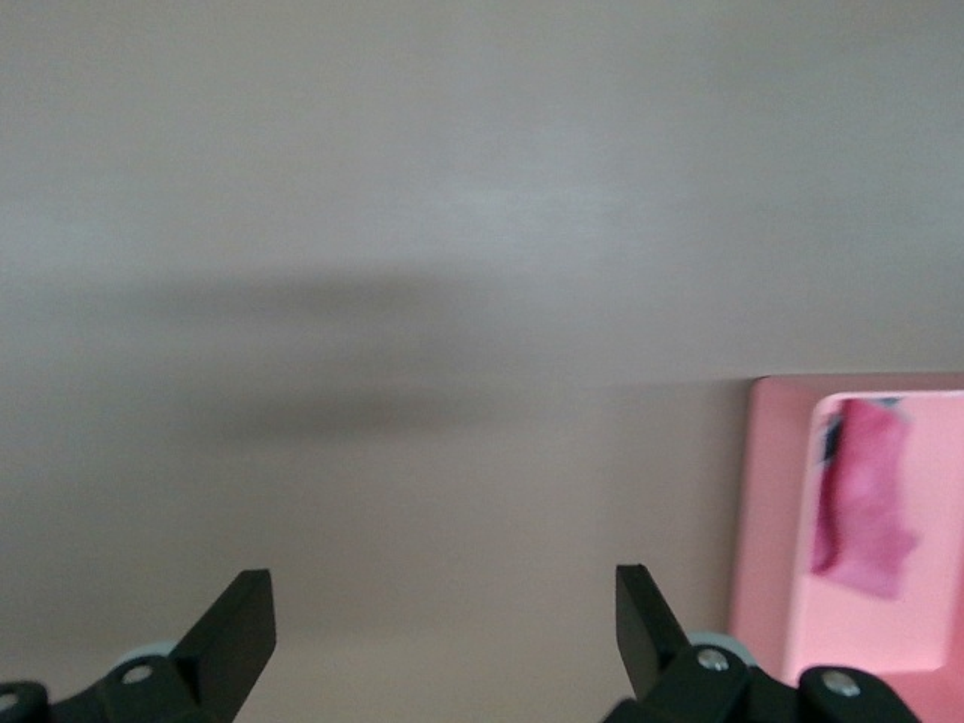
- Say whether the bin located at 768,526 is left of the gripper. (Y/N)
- N.
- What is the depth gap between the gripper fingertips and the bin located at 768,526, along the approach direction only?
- About 0.306 m.
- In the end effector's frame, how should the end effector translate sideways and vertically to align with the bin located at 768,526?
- 0.250 m to the right, 0.112 m down.
